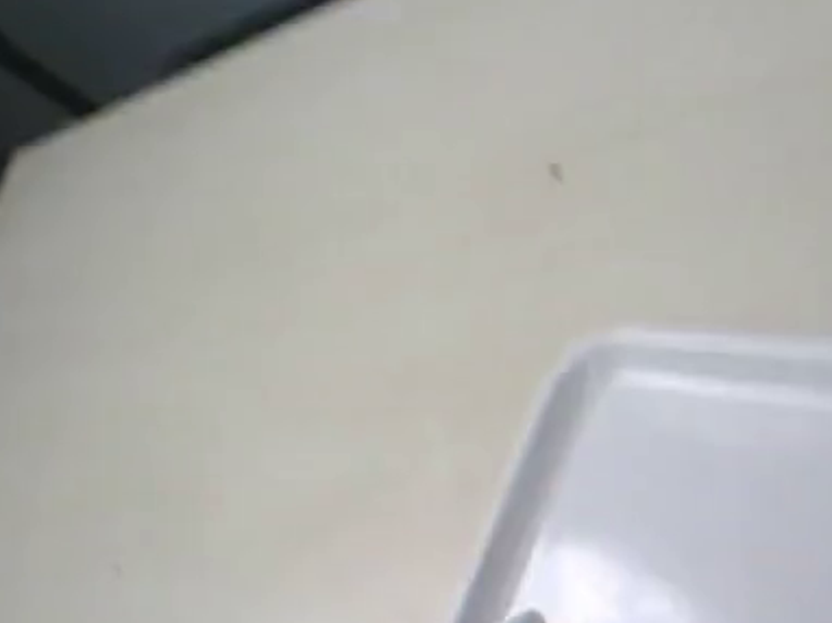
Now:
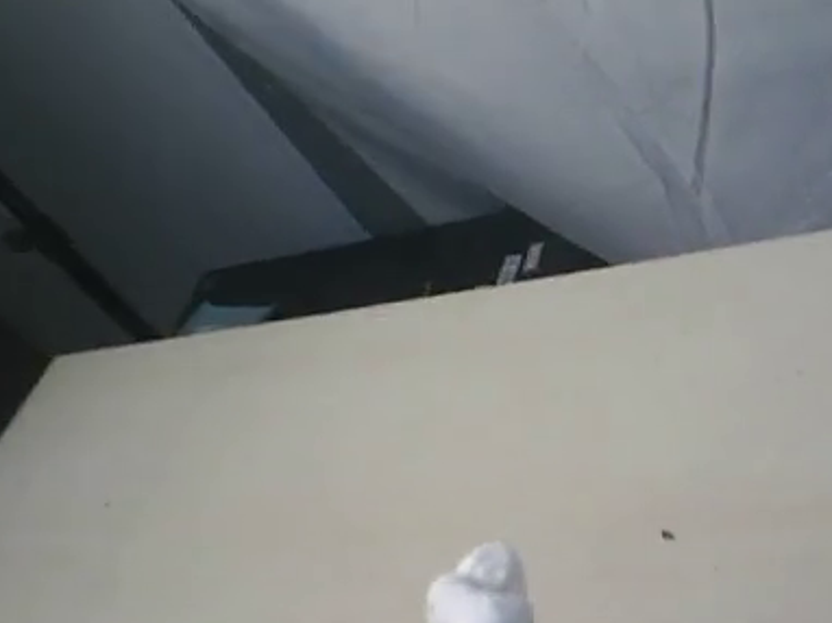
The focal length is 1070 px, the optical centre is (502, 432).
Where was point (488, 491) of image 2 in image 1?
[387, 166]
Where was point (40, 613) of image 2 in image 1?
[28, 385]
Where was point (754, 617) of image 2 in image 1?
[628, 218]
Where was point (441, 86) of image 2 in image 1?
out of view
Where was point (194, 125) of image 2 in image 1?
out of view
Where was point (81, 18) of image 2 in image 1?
out of view
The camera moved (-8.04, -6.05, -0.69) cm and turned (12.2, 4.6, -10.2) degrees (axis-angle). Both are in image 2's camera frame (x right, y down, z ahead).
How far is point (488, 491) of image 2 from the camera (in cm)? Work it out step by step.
Same point in image 1: (387, 166)
Lens distortion: small
Without the rotation = (387, 166) rotated by (-12.2, -4.6, 10.2) degrees = (332, 373)
Shift in x = 332 - 488 = -156 px
Pixels from centre = 332 - 502 = -170 px
Depth = (focal length * move right - pixels from centre * move ahead) / shift = (1070 * (-8.04) - (-170) * (-0.69)) / (-156) = (-8602.8 - 117.3) / (-156) = -8720.1 / (-156) = 55.9 cm
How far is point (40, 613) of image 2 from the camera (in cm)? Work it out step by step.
Same point in image 1: (28, 385)
Lens distortion: small
Without the rotation = (28, 385) rotated by (-12.2, -4.6, 10.2) degrees = (-85, 520)
Shift in x = -85 - 40 = -125 px
Pixels from centre = -85 - 502 = -587 px
Depth = (focal length * move right - pixels from centre * move ahead) / shift = (1070 * (-8.04) - (-587) * (-0.69)) / (-125) = (-8602.8 - 405.03) / (-125) = -9007.83 / (-125) = 72.1 cm
